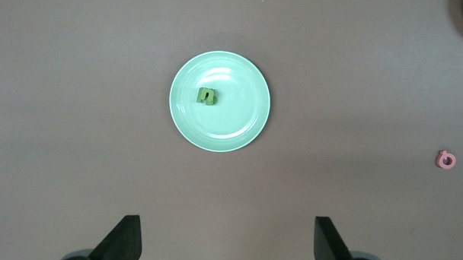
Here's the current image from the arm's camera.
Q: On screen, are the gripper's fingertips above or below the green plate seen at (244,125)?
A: below
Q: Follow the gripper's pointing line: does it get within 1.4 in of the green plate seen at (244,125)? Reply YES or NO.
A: YES
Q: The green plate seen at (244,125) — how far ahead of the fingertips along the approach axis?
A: 0.445 m
